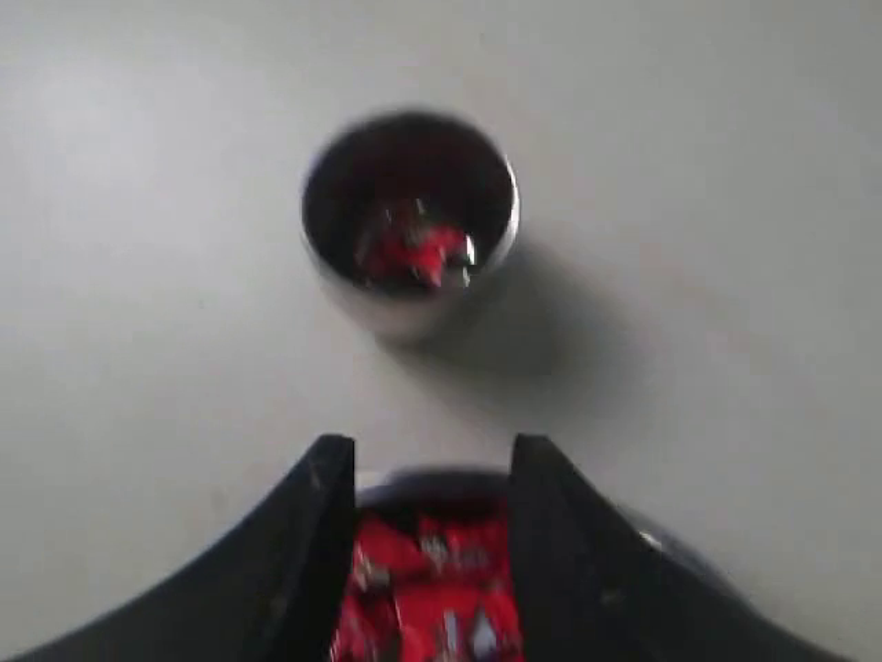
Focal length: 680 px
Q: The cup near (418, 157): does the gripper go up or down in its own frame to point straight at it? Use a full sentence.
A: In the gripper frame, the vertical direction toward the cup near (418, 157) is up.
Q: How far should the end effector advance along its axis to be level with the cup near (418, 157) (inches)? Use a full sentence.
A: Counting only the direction the gripper points, the cup near (418, 157) is ahead of the jaw tips by 5.0 in.
